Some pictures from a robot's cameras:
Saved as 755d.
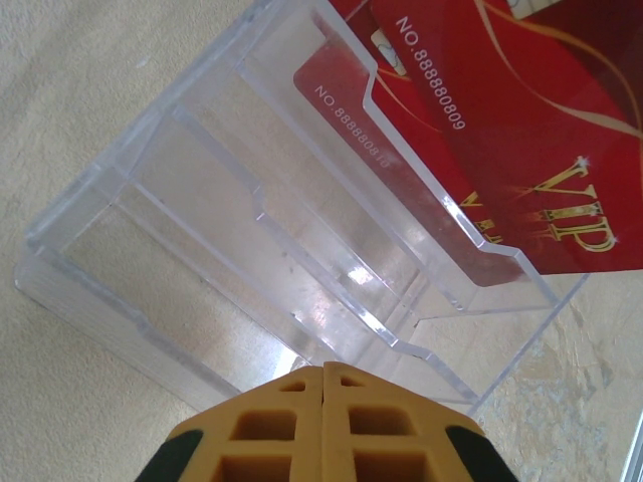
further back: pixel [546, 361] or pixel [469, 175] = Pixel [546, 361].
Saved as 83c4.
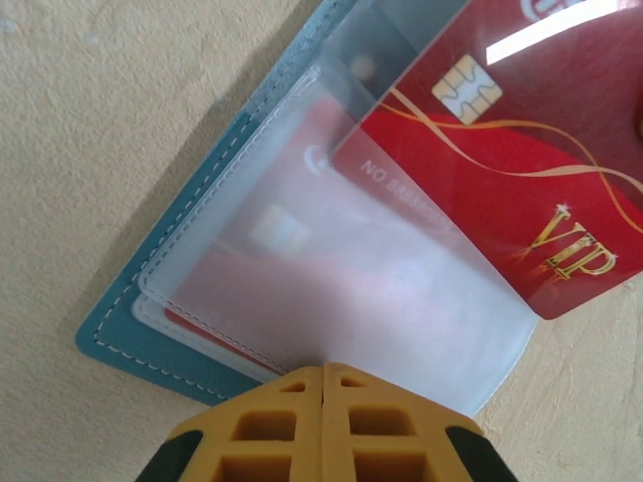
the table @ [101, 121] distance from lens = 7.3cm.
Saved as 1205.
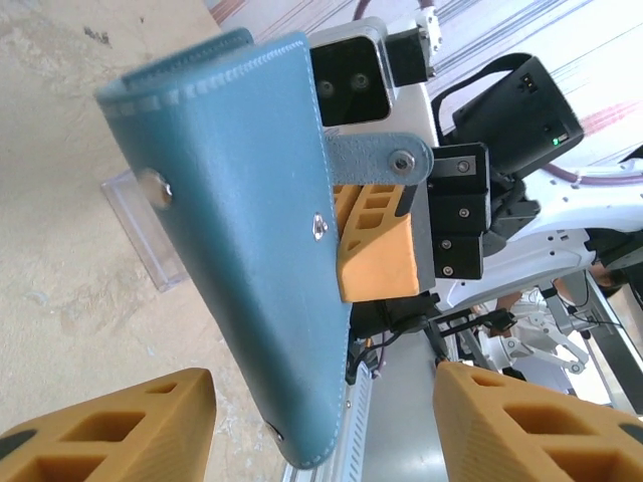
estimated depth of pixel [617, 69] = 65.0cm.
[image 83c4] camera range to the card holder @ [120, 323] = 8.0cm.
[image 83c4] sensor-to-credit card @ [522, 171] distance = 8.1cm.
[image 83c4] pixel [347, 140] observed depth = 8.2cm.
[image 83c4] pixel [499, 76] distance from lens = 7.0cm.
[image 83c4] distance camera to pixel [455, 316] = 10.4cm.
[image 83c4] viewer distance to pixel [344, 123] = 8.3cm.
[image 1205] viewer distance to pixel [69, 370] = 24.7cm.
